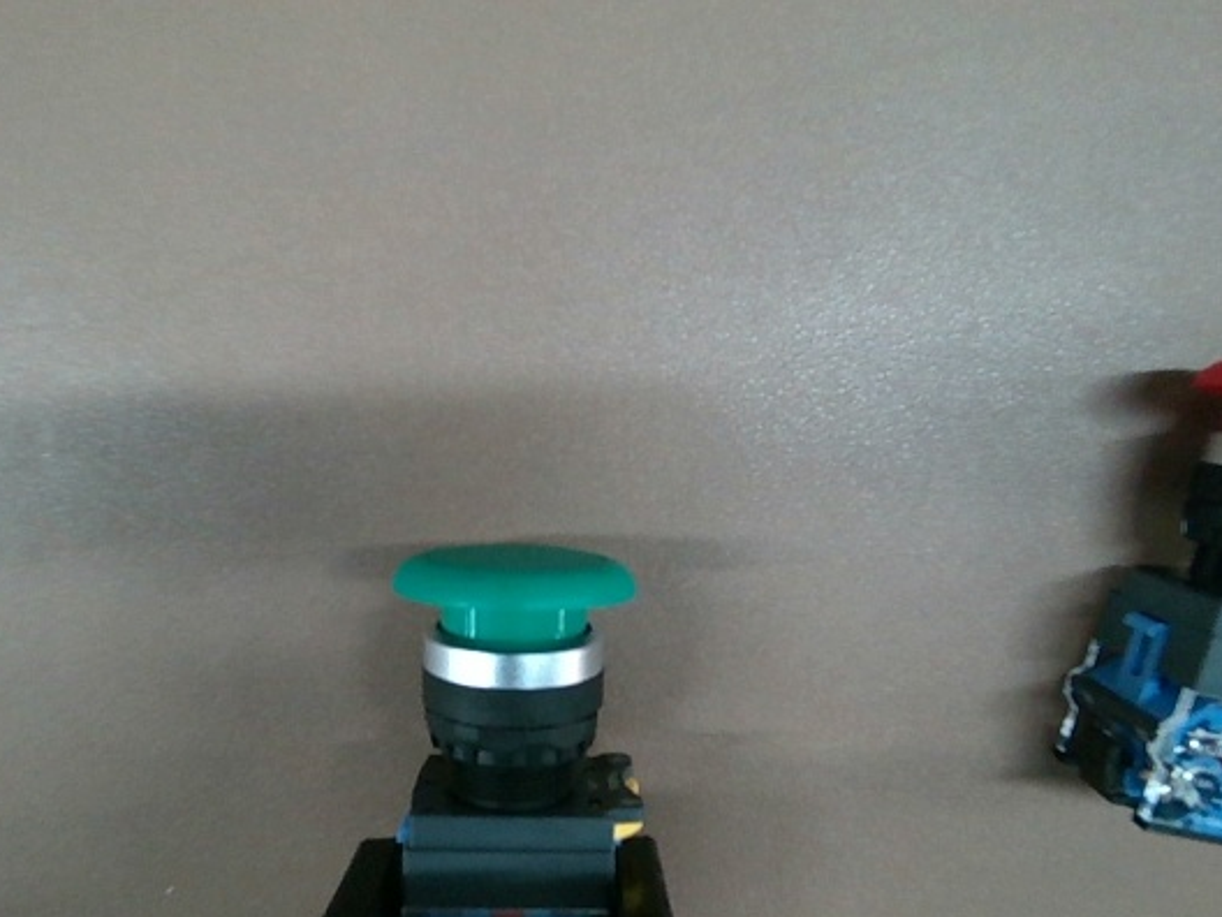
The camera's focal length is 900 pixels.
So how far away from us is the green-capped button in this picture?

Around 12.7 centimetres.

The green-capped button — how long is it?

Around 3.3 centimetres.

